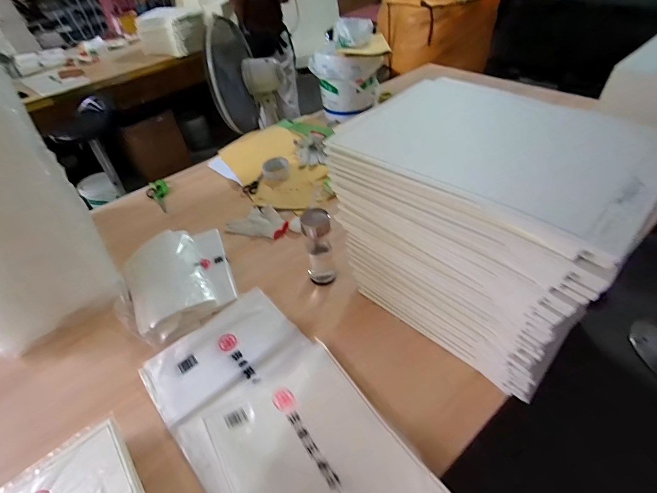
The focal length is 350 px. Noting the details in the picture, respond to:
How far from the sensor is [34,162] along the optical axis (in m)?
0.591

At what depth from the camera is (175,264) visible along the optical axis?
2.869 feet

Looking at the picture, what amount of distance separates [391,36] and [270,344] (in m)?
2.011

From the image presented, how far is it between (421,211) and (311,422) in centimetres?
40.0

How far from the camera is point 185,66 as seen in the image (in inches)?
89.34

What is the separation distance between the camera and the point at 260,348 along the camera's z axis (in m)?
0.722

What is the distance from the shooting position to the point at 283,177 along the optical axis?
3.704ft

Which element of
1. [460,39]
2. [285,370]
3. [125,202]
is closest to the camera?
[285,370]

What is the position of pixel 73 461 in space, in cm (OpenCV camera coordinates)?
(-40.8, 34.4, 54.6)

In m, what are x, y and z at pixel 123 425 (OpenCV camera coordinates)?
(-0.378, 0.329, 0.631)

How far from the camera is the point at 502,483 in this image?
3.230ft

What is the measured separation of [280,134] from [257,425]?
1023 mm

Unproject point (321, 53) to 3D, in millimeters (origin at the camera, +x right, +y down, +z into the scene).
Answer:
(-27, -709, 1284)

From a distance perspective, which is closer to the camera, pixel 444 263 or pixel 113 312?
pixel 444 263

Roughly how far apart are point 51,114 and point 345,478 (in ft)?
7.963

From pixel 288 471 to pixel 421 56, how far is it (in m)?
2.150

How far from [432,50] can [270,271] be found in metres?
1.740

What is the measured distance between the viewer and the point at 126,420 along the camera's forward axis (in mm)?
639

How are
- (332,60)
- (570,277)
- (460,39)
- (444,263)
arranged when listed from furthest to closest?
1. (460,39)
2. (332,60)
3. (444,263)
4. (570,277)

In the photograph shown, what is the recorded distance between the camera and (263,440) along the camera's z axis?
577 millimetres

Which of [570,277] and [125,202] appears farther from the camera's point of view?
[125,202]

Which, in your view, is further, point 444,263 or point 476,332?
point 476,332

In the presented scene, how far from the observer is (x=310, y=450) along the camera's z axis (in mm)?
558
